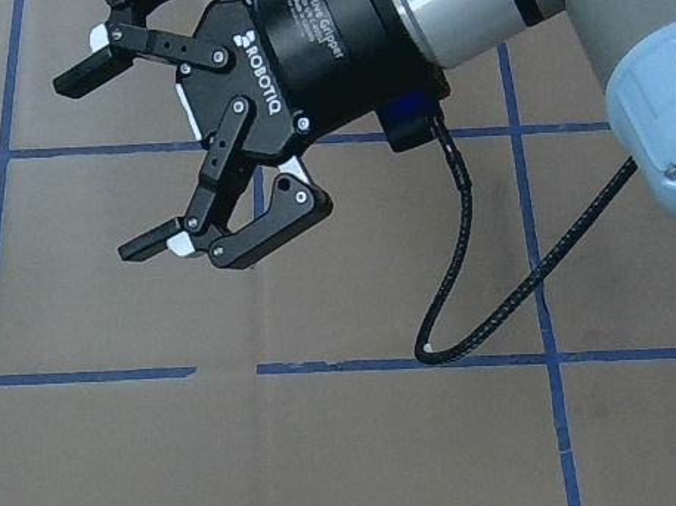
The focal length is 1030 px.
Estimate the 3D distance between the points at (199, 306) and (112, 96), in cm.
25.7
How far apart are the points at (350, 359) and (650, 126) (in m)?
0.541
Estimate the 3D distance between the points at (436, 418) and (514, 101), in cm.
33.9
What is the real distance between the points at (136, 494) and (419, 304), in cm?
29.5
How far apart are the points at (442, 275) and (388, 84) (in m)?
0.481
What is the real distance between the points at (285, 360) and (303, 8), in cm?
47.5
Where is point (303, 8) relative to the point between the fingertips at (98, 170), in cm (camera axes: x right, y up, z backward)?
9.8, 5.0, 8.7
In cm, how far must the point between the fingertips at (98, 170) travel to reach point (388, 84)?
15.7
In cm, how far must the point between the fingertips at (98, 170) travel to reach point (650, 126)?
27.5
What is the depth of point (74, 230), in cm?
95.1
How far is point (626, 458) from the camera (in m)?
0.835
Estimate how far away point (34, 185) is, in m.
0.979
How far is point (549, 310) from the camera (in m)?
0.895
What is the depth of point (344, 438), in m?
0.856
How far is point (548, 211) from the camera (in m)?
0.934
